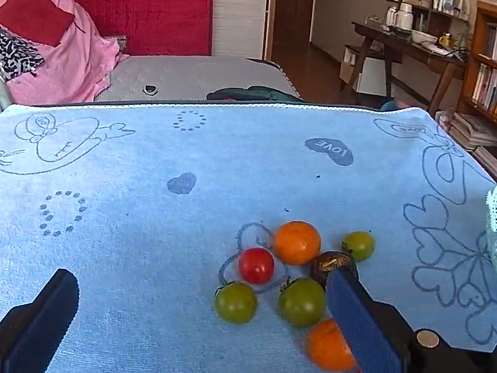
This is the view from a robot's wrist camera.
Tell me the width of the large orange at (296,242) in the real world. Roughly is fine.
Around 4 centimetres.
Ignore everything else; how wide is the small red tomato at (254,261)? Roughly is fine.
Around 3 centimetres.
